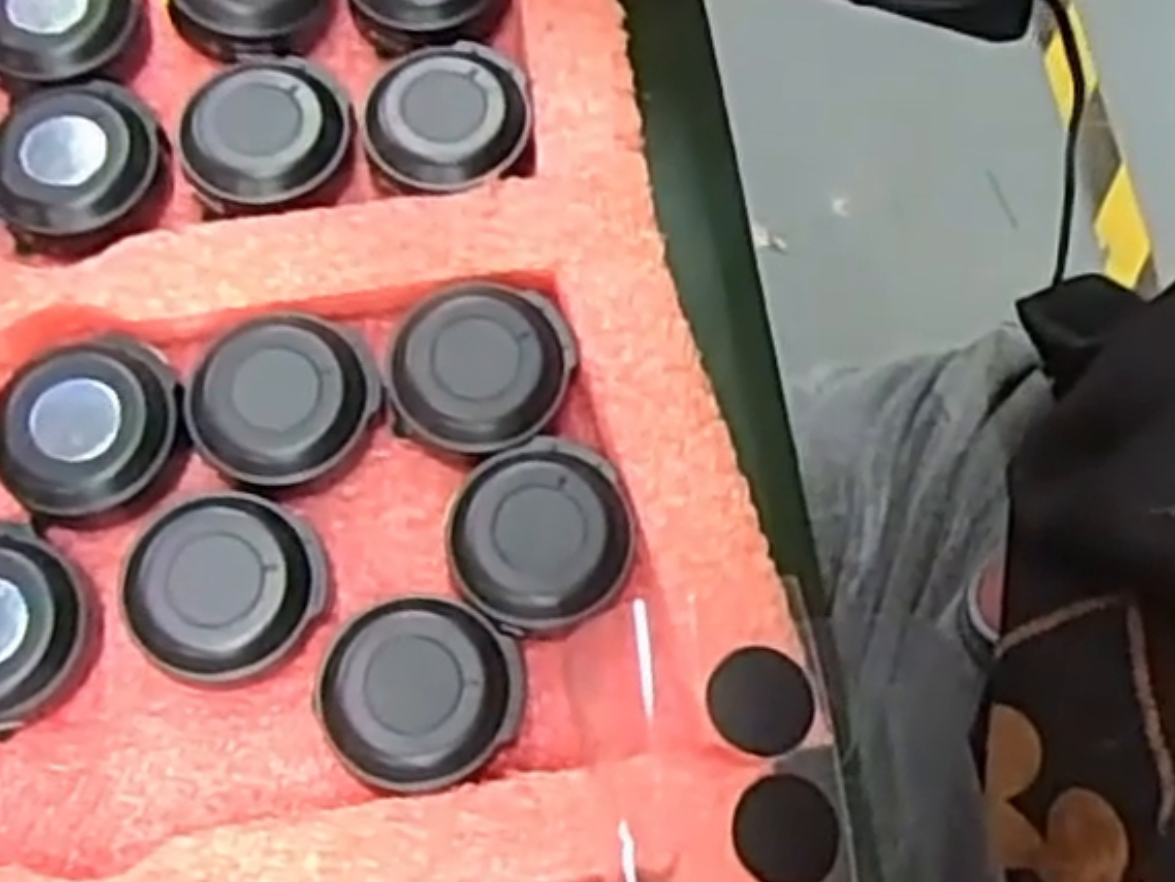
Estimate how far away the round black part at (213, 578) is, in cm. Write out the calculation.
Edge pixels: (121, 590), (329, 590)
Actual size ≈ 3.2 cm
Apparent size = 329 - 121 = 208 px
Focal length ≈ 1390 px
Distance = focal length × actual size / apparent size = 1390 × 3.2 / 208 = 21.4 cm
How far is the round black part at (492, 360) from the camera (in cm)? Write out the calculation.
Edge pixels: (386, 367), (574, 367)
Actual size ≈ 3.1 cm
Apparent size = 574 - 386 = 188 px
Distance = focal length × actual size / apparent size = 1390 × 3.1 / 188 = 22.9 cm
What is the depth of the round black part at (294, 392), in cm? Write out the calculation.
Edge pixels: (185, 402), (381, 402)
Actual size ≈ 3.2 cm
Apparent size = 381 - 185 = 196 px
Distance = focal length × actual size / apparent size = 1390 × 3.2 / 196 = 22.7 cm
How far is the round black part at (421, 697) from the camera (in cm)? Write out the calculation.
Edge pixels: (316, 694), (526, 694)
Actual size ≈ 3.2 cm
Apparent size = 526 - 316 = 210 px
Distance = focal length × actual size / apparent size = 1390 × 3.2 / 210 = 21.2 cm
